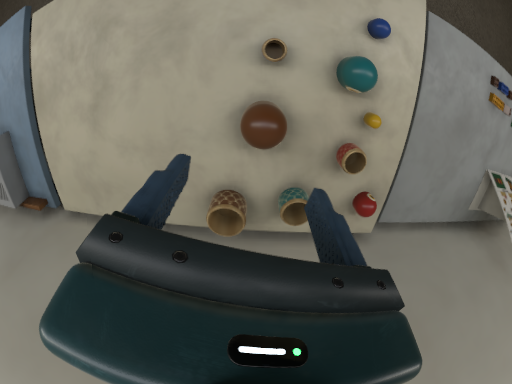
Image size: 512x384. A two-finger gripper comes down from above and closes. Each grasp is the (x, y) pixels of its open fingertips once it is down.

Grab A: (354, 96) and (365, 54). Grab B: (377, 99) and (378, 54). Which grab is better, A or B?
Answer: A

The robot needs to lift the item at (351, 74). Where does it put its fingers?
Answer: [[357, 51], [357, 97]]

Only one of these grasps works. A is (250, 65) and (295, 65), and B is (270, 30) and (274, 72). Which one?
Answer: B

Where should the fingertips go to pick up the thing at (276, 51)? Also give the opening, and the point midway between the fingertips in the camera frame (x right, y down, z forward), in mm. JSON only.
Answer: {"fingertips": [[258, 41], [288, 61]], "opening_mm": 64, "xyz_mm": [32, -252, 331]}

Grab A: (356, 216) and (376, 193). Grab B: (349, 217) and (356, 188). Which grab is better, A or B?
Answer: A

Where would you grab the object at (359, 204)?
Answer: [[350, 211], [378, 196]]

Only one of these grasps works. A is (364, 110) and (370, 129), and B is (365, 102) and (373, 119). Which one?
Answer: A

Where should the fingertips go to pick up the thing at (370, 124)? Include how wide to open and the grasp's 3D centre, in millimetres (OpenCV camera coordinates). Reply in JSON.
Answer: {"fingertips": [[365, 129], [374, 108]], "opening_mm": 50, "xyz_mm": [236, -150, 389]}

